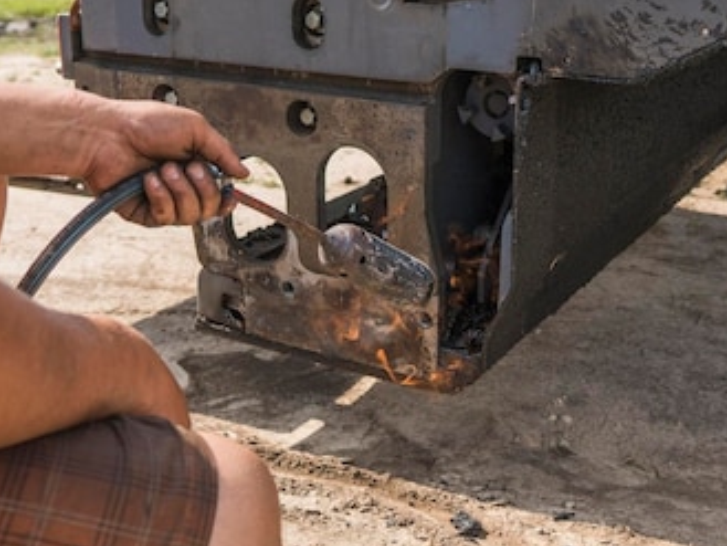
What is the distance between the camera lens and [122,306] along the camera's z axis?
4.27 meters

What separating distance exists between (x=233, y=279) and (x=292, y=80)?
544 mm

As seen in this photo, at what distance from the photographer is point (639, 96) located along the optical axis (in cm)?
369

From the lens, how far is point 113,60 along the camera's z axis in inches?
134

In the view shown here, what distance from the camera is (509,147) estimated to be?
3.31 meters

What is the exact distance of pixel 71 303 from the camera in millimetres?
4285

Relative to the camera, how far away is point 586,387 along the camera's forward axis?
11.8 feet

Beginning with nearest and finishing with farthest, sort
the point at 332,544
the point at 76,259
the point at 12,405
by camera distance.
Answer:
the point at 12,405 < the point at 332,544 < the point at 76,259

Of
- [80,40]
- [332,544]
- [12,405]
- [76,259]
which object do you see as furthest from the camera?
[76,259]

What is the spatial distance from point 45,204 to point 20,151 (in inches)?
139

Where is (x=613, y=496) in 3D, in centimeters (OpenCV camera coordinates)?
(57, 51, 302)

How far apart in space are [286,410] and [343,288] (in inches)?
20.6

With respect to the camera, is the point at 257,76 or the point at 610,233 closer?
the point at 257,76

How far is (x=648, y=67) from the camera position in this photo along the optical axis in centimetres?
270

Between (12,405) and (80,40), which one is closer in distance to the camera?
(12,405)

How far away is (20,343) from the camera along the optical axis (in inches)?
54.2

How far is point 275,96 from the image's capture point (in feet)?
10.1

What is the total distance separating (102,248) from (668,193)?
1994 mm

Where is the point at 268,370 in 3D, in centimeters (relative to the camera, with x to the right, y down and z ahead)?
(-27, 27, 374)

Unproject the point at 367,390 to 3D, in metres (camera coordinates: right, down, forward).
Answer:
(0.01, 0.32, 3.60)

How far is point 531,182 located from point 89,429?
1.62 m

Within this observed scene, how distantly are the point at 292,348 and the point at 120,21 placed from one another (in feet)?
3.04

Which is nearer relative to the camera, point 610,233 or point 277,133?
point 277,133
